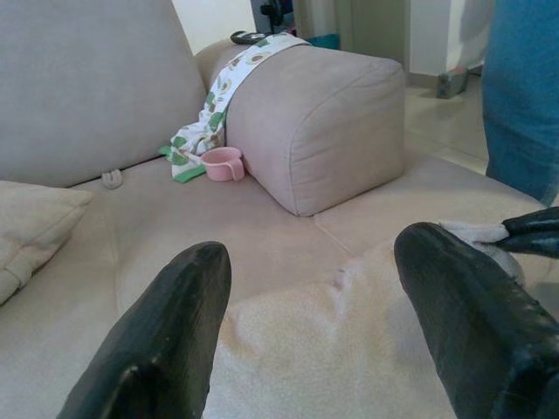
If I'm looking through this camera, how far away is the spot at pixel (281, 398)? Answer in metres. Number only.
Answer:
0.22
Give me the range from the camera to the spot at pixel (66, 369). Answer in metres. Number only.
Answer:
0.37
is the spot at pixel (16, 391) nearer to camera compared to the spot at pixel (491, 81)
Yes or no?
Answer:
Yes.
